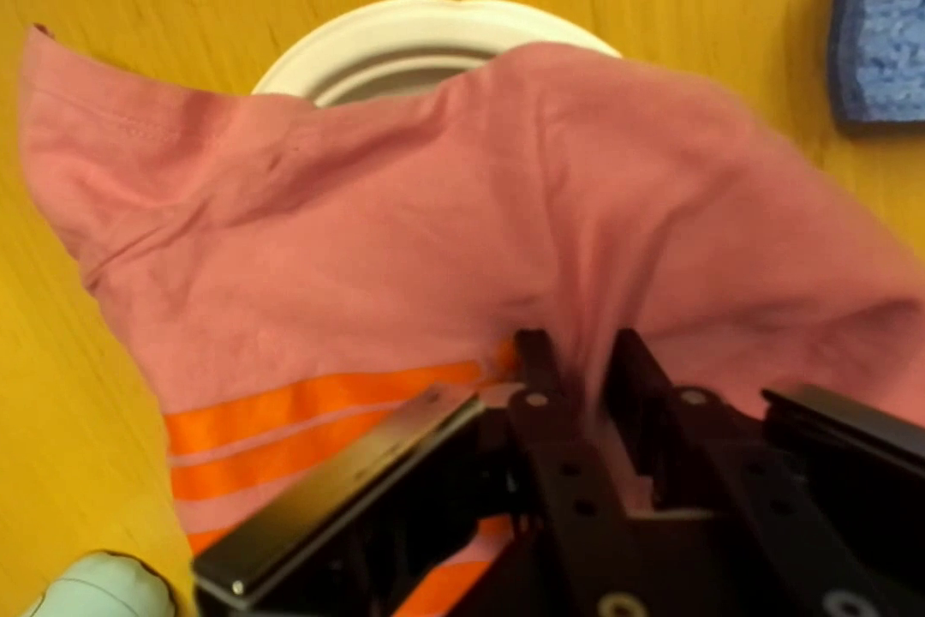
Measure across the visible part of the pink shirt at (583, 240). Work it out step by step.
Physical size: about 22.5 cm
Opposite edges: (90, 291), (867, 211)
Apparent size = sqrt((867 - 90)^2 + (291 - 211)^2) = 781 px
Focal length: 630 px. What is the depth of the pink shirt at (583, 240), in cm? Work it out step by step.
Depth = focal length * physical size / apparent size = 630 * 22.5 / 781 = 18.1 cm
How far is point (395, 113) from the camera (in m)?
0.176
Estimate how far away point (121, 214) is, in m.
0.202
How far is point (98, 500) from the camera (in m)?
0.358
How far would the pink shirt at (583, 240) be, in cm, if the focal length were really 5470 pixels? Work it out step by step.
Depth = focal length * physical size / apparent size = 5470 * 22.5 / 781 = 157.6 cm
